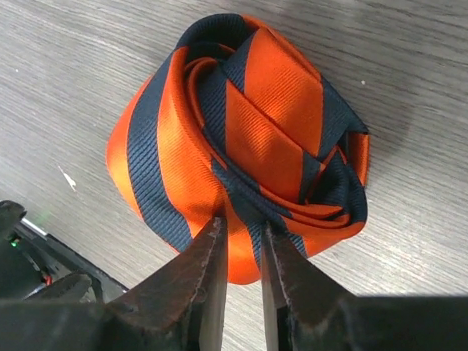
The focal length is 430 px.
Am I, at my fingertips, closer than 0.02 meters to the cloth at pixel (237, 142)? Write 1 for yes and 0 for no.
0

